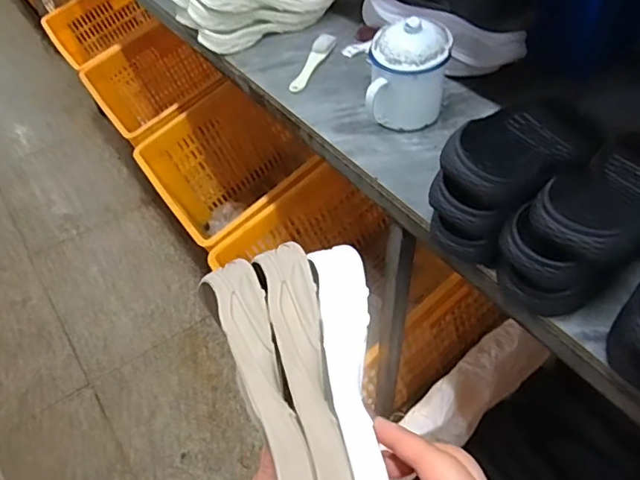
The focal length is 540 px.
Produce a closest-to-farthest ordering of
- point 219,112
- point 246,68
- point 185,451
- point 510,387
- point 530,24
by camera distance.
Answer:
point 530,24 → point 246,68 → point 510,387 → point 185,451 → point 219,112

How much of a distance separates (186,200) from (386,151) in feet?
3.62

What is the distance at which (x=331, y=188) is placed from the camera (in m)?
1.35

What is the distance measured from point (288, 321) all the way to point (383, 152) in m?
0.45

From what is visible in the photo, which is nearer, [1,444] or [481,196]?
[481,196]

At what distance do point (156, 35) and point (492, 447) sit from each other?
5.585ft

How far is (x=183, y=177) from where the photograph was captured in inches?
66.37

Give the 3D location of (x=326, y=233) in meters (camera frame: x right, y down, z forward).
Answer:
(0.017, -0.017, 1.465)

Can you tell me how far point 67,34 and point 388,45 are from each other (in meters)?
1.87

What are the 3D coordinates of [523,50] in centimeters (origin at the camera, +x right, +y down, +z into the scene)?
(29.3, -27.3, 77.1)

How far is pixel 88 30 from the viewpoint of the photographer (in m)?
2.18

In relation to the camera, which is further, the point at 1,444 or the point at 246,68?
the point at 1,444

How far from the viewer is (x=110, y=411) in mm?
1513

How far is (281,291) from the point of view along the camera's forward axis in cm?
34.6

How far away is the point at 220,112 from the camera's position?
1685 mm

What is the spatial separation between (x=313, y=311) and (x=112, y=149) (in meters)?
2.25

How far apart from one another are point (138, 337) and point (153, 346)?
0.214 feet

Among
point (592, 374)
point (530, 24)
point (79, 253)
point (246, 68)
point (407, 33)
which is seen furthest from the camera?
point (79, 253)

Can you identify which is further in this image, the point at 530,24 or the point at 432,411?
the point at 432,411

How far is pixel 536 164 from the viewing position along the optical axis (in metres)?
0.57

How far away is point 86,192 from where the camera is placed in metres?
2.16

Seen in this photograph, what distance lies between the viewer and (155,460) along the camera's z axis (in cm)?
140.4

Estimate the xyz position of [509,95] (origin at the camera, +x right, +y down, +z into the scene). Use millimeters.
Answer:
(292, -222, 826)
